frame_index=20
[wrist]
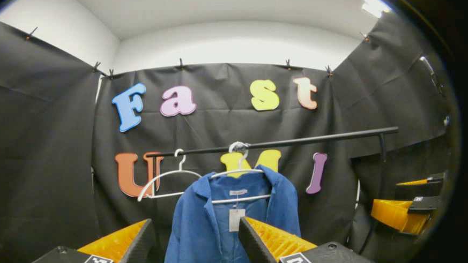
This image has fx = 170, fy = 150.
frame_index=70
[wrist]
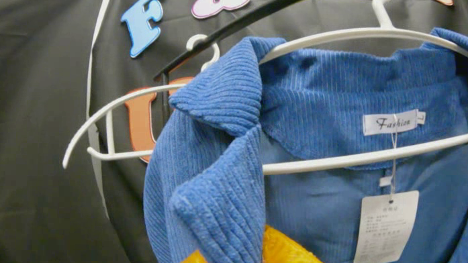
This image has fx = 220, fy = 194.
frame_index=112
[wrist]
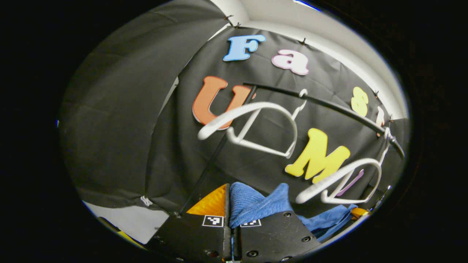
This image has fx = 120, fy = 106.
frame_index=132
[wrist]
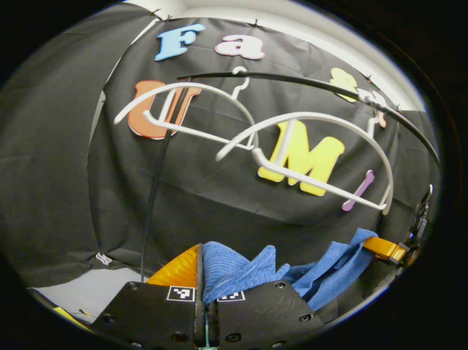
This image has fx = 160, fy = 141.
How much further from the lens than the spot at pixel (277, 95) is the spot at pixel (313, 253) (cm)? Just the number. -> 17.7
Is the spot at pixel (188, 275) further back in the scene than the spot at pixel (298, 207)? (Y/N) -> N
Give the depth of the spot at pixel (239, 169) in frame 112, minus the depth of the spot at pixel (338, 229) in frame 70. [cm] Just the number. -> 37.2
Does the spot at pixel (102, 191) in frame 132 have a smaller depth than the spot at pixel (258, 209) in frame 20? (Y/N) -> N
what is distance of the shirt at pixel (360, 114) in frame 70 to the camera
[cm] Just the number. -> 12.5
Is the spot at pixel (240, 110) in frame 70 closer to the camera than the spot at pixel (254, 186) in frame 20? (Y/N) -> Y
